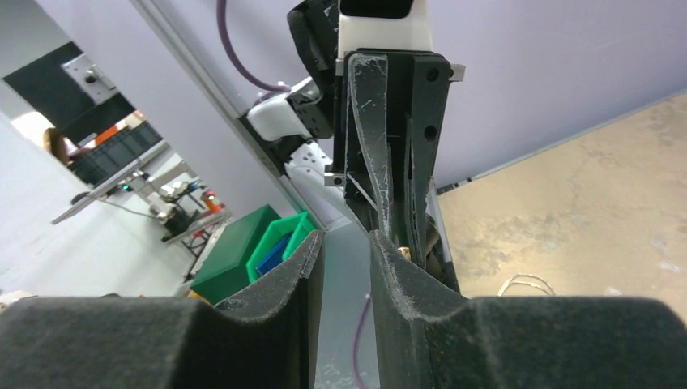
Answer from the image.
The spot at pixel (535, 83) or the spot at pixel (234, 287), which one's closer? The spot at pixel (535, 83)
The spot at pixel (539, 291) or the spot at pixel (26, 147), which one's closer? The spot at pixel (539, 291)
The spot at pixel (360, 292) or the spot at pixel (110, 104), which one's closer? The spot at pixel (360, 292)
